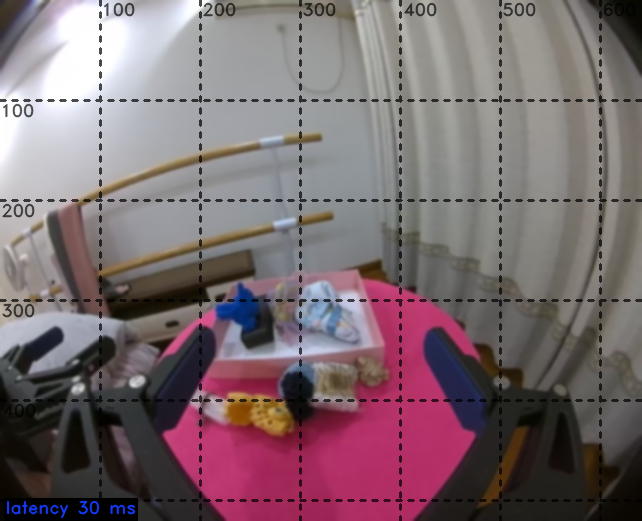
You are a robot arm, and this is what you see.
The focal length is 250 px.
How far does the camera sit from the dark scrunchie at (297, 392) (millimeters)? around 273 mm
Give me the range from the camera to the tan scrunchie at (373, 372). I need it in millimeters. around 312 mm
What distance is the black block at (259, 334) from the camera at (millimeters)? around 411 mm
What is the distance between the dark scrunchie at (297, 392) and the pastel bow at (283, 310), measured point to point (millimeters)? around 189 mm
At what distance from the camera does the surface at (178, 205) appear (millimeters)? around 1468 mm
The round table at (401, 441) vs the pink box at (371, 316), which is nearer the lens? the round table
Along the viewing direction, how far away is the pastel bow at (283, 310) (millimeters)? around 444 mm
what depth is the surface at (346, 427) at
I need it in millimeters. around 266 mm
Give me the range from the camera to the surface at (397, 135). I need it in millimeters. around 1307 mm
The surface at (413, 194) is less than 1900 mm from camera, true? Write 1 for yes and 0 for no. 1
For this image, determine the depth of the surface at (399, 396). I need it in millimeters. around 295 mm
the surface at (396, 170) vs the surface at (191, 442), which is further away the surface at (396, 170)
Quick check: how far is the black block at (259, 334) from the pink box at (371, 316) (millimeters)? around 198 mm
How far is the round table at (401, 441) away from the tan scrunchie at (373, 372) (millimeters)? around 109 mm
